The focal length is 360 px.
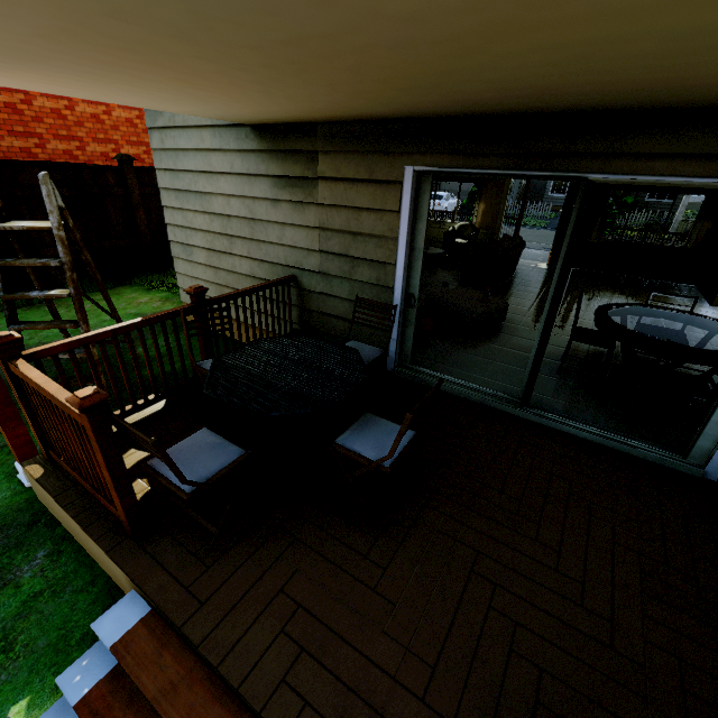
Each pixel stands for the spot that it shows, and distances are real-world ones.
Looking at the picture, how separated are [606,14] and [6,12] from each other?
72.4 inches

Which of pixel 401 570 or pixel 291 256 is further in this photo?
pixel 291 256

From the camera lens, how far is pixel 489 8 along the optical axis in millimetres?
984

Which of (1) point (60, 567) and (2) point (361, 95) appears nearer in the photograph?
(2) point (361, 95)

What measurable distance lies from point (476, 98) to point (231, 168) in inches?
130

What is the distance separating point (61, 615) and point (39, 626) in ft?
0.33

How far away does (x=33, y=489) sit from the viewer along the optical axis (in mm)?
2990

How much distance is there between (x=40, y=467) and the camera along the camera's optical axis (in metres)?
2.72

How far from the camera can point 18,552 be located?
251 cm

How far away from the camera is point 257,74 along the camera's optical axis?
1809mm

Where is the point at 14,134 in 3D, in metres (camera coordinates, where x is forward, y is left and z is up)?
(9.49, 9.12, 5.95)

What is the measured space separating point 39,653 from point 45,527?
37.9 inches

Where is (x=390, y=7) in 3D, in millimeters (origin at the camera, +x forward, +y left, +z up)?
(1003, -89, 983)

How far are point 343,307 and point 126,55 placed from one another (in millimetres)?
2913

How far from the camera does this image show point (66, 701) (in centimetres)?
181

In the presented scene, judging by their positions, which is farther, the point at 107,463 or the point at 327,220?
the point at 327,220

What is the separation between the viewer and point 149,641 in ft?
5.90

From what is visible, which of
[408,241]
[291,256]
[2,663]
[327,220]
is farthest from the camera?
[291,256]

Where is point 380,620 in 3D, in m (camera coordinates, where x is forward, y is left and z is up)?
(1.88, -0.11, -1.37)

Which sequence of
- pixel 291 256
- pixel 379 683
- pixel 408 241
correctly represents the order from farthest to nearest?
pixel 291 256, pixel 408 241, pixel 379 683

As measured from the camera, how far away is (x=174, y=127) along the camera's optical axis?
15.4 feet

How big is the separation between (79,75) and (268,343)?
1961mm

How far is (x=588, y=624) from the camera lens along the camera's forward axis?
190 cm
